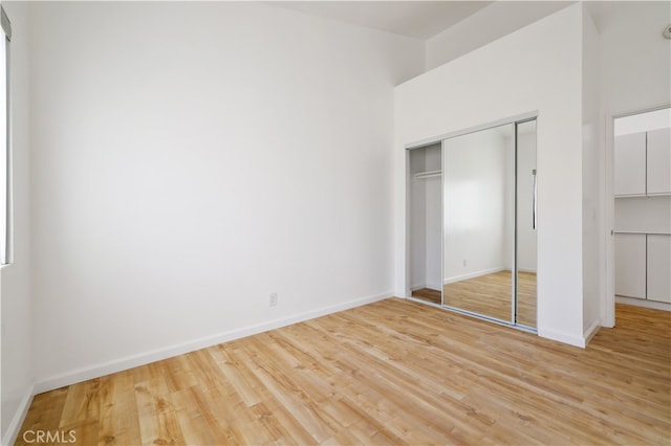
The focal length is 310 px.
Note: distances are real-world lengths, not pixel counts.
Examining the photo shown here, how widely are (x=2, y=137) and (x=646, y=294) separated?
5.99 metres

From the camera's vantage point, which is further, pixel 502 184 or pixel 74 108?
pixel 502 184

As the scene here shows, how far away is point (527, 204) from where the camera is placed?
2.99 metres

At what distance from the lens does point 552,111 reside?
8.98 feet

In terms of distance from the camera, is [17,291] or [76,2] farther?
[76,2]

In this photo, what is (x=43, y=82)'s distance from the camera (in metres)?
2.10

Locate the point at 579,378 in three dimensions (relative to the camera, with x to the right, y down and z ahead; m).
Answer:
(1.66, 1.06, 2.13)

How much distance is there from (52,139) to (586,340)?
174 inches

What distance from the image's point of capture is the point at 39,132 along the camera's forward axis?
209cm

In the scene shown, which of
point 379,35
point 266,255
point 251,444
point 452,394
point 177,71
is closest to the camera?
point 251,444

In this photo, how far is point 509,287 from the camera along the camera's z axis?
3207mm

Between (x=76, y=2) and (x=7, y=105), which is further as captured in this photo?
(x=76, y=2)

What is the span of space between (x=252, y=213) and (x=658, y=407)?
10.4 ft

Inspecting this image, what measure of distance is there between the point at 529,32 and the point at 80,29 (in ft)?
12.1

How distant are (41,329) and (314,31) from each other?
11.8 ft

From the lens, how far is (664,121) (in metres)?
3.58

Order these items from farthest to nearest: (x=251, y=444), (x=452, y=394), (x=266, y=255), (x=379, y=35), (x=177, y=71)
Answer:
1. (x=379, y=35)
2. (x=266, y=255)
3. (x=177, y=71)
4. (x=452, y=394)
5. (x=251, y=444)

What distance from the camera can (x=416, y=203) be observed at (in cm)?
442

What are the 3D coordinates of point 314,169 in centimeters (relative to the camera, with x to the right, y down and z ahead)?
(-24, -60, 345)

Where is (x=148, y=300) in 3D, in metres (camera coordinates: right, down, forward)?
(-1.50, 0.63, 2.51)

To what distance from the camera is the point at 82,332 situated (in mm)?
2250

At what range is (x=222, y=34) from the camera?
284 centimetres

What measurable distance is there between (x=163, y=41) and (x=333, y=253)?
8.40 ft
